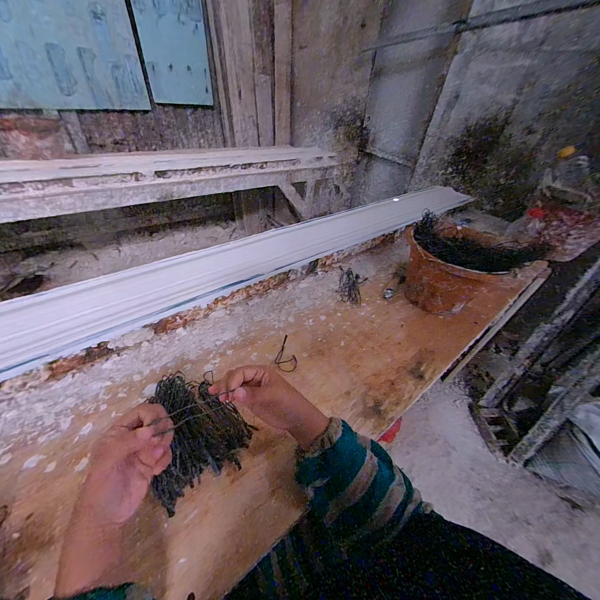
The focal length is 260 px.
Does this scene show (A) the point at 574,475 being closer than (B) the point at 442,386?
Yes

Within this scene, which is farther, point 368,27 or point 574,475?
point 368,27

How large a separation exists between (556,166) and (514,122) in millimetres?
450

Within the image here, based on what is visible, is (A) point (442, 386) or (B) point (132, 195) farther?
(A) point (442, 386)

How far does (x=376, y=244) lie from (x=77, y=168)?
1.307m

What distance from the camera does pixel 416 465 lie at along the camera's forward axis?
3.511 feet

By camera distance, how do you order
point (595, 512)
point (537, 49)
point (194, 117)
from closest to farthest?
point (595, 512)
point (537, 49)
point (194, 117)

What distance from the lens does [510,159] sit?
1.168 meters

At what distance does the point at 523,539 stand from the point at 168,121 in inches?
117.73

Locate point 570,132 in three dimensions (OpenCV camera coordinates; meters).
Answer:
(0.916, -0.569, 0.871)

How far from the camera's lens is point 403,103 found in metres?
1.586

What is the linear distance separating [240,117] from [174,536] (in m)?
2.457

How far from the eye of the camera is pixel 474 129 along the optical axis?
1.309 metres

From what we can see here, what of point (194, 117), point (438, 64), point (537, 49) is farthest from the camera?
point (194, 117)

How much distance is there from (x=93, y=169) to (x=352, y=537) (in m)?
1.543

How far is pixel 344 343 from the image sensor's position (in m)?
0.564

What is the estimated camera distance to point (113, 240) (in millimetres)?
2079

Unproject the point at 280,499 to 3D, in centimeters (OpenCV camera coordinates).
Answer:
(-2.6, 26.7, 34.3)

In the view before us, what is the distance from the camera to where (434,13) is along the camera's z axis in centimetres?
125.8

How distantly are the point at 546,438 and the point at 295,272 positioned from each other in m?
1.251

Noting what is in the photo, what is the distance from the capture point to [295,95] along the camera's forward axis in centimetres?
217.6

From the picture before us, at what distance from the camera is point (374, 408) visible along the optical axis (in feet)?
1.496

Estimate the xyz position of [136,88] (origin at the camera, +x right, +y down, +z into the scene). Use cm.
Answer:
(-106.5, -137.9, 167.7)
